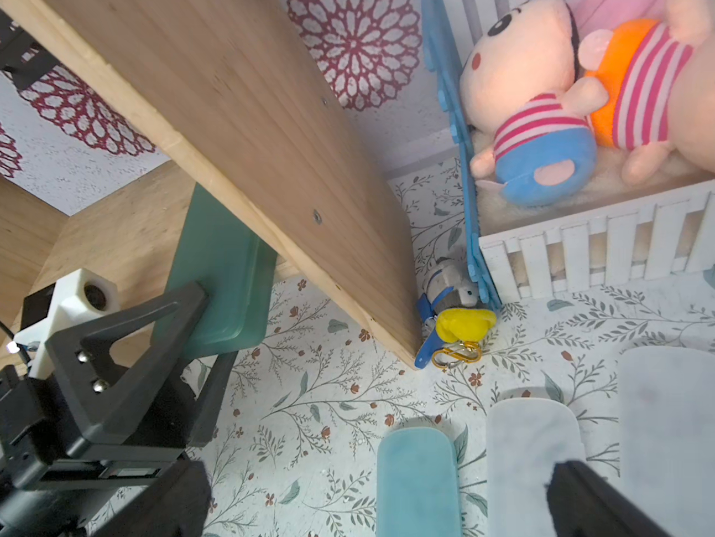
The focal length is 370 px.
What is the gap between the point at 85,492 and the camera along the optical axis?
0.693 feet

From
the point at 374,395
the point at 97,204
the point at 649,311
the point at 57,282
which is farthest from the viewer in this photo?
the point at 97,204

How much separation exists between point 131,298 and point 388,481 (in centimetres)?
26.8

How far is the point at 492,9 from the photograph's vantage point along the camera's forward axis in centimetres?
39.6

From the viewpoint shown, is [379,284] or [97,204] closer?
[379,284]

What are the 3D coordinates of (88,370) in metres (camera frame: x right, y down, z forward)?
(-0.147, 0.052, 0.212)

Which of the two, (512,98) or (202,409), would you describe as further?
(512,98)

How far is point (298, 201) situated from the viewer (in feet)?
0.802

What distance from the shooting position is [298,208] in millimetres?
242

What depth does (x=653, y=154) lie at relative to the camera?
0.289 m

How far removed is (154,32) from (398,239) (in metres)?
0.298

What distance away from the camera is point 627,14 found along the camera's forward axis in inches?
13.14

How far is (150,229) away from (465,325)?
1.020ft

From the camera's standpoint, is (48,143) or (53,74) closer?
(53,74)

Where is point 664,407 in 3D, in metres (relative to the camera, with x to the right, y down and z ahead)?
(0.239, 0.101, 0.274)

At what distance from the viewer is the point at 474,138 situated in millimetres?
399

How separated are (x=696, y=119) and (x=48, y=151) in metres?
0.833

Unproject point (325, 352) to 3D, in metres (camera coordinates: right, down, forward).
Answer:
(-0.039, 0.097, 0.465)

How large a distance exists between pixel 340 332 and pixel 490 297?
193 millimetres

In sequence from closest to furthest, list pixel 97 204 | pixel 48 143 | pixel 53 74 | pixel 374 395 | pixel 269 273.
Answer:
pixel 269 273
pixel 374 395
pixel 97 204
pixel 53 74
pixel 48 143

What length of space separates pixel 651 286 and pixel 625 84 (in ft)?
0.536

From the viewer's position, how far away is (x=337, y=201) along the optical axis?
0.978 feet

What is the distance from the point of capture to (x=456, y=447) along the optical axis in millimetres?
338
